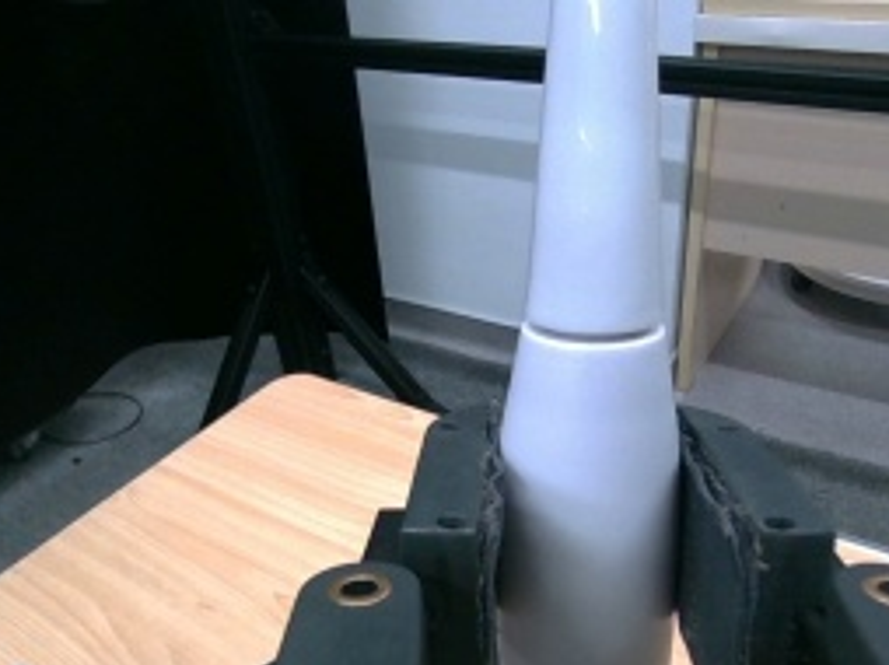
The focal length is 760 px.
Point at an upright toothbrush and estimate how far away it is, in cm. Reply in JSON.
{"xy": [589, 435], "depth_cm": 8.5}
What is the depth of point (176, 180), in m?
1.511
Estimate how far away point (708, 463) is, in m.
0.090
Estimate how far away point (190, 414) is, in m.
1.625
